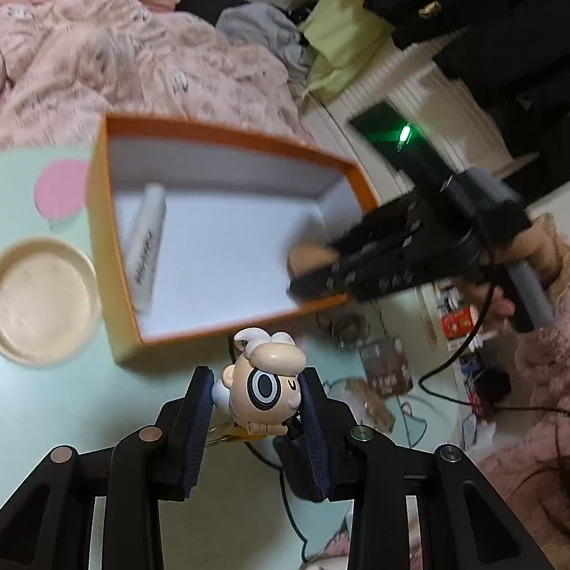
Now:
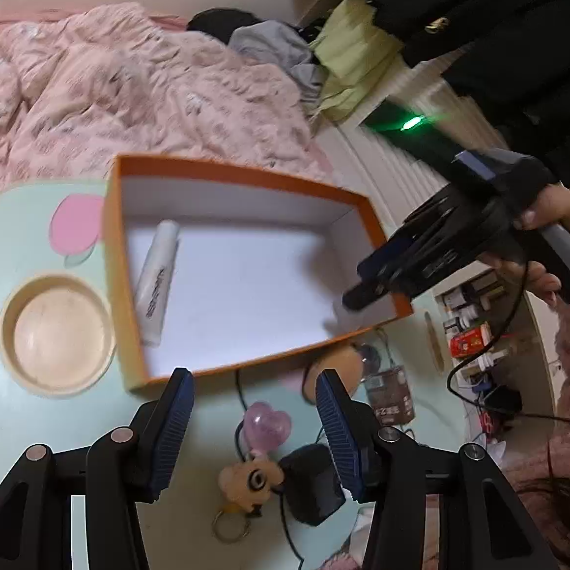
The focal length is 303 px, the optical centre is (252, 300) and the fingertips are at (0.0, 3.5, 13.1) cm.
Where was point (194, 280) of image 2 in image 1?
[184, 246]
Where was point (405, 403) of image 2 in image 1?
[403, 372]
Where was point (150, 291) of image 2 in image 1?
[139, 257]
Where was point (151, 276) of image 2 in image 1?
[139, 242]
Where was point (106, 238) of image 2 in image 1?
[91, 204]
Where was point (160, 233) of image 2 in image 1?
[147, 198]
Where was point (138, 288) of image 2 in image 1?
[127, 254]
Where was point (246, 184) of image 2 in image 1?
[236, 147]
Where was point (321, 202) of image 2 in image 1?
[311, 168]
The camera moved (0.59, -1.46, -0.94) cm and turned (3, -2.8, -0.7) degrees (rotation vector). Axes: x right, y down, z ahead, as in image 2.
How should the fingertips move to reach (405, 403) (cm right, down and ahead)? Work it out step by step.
Match in image 1: (403, 372)
Lens distortion: too large to triangulate
Estimated depth ≈ 24.7 cm
Right of the camera ≈ 14.4 cm
Down from the camera ≈ 9.7 cm
From the fingertips = (right, down, depth) − fingertips = (14.4, 9.7, 24.7) − (0.0, 3.5, 13.1) = (14.4, 6.2, 11.6) cm
Between the fingers? no
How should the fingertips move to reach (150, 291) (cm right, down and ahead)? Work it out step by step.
Match in image 1: (139, 257)
Lens distortion: too large to triangulate
Estimated depth ≈ 19.2 cm
Right of the camera ≈ -6.7 cm
Down from the camera ≈ -0.6 cm
From the fingertips = (right, down, depth) − fingertips = (-6.7, -0.6, 19.2) − (0.0, 3.5, 13.1) = (-6.7, -4.1, 6.1) cm
Between the fingers? no
